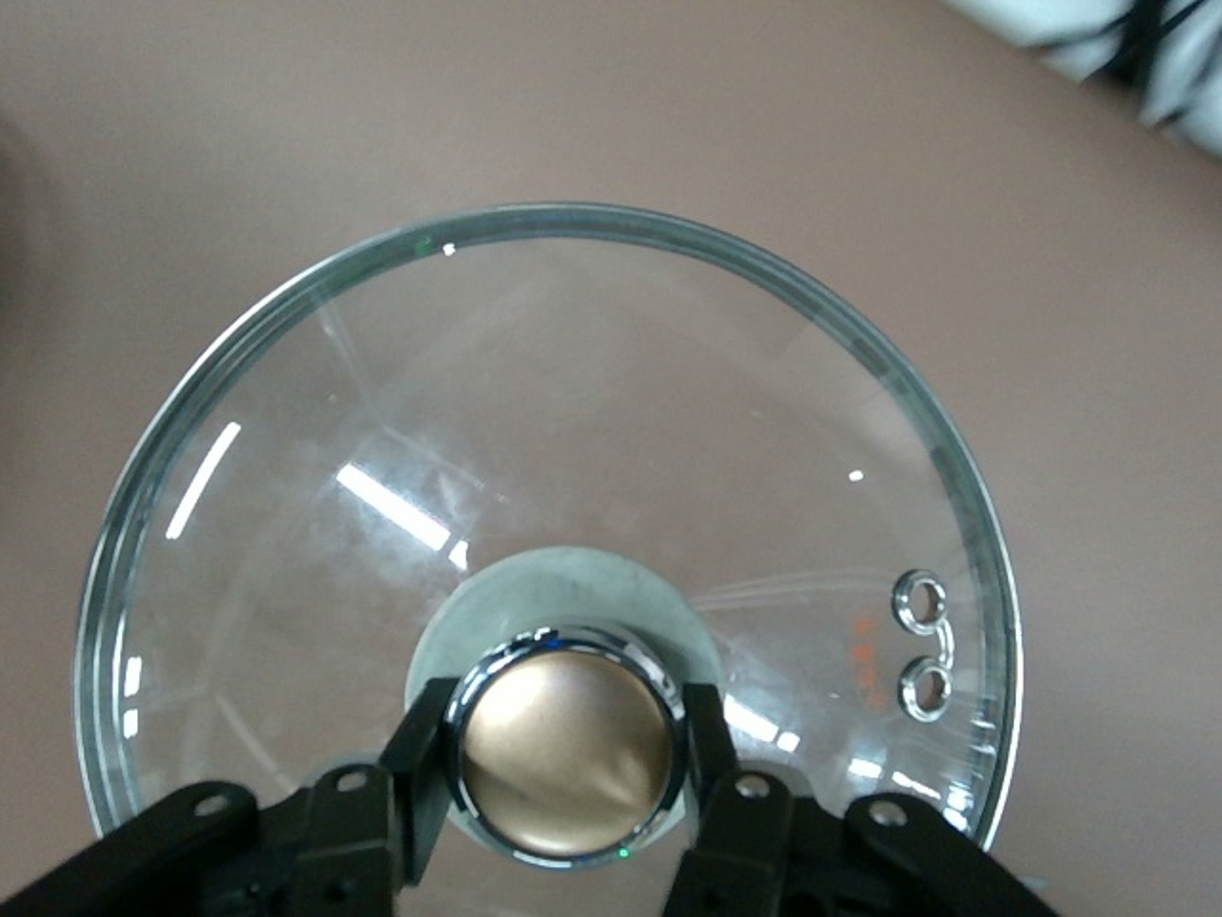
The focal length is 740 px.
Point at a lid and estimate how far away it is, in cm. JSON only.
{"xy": [333, 491], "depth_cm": 21.4}
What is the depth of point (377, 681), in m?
0.226
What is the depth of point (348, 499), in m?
0.215
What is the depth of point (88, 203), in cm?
40.4
